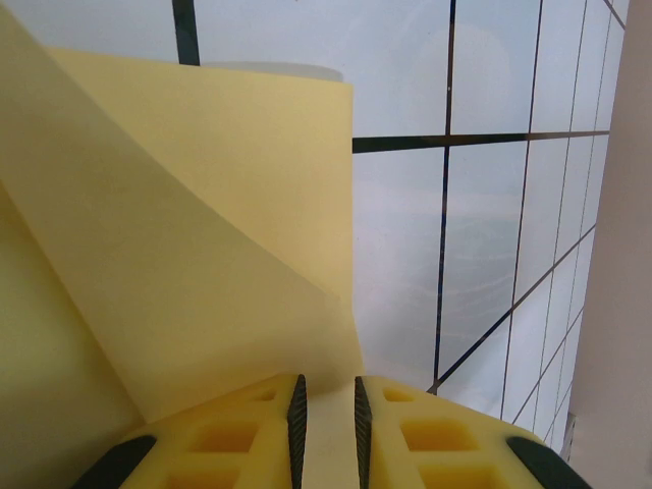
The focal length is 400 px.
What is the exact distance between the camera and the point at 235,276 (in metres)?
0.079

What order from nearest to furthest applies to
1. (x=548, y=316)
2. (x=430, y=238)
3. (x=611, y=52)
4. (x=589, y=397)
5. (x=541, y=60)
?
(x=430, y=238) → (x=541, y=60) → (x=548, y=316) → (x=611, y=52) → (x=589, y=397)

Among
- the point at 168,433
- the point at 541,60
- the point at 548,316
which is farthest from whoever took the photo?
the point at 548,316

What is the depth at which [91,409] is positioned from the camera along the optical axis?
0.063 metres

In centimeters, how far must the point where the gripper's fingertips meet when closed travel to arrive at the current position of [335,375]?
1.5

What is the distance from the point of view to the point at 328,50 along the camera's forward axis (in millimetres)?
92

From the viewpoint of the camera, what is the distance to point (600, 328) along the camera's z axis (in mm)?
534

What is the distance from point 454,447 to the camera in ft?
0.225

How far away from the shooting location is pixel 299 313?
0.094m

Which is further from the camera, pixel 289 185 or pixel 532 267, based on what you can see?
pixel 532 267

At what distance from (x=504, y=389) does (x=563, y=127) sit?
179mm

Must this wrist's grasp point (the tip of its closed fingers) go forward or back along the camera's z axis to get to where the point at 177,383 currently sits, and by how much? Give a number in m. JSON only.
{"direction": "back", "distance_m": 0.021}

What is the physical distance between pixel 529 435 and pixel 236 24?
0.283 ft

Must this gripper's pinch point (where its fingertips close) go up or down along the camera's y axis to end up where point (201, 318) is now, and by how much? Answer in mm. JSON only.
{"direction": "up", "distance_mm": 21}

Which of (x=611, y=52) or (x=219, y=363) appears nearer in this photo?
(x=219, y=363)

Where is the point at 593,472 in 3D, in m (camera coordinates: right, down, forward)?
(0.397, 0.332, 0.589)

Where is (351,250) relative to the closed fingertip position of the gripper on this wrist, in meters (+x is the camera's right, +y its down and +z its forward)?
(0.006, -0.033, 0.014)

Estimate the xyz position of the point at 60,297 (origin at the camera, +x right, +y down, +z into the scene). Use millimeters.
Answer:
(-38, 7, 57)

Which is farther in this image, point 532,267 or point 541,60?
point 532,267

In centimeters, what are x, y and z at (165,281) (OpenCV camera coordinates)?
(-2.7, 0.6, 6.8)

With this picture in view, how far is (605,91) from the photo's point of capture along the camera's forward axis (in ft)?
1.210

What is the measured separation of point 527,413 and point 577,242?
164 mm

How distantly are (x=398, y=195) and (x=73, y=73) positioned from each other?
0.296 feet

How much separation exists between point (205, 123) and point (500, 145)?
0.508ft

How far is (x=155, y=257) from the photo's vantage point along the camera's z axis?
67 mm

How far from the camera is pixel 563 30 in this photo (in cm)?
23.5

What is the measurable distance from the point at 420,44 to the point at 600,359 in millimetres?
588
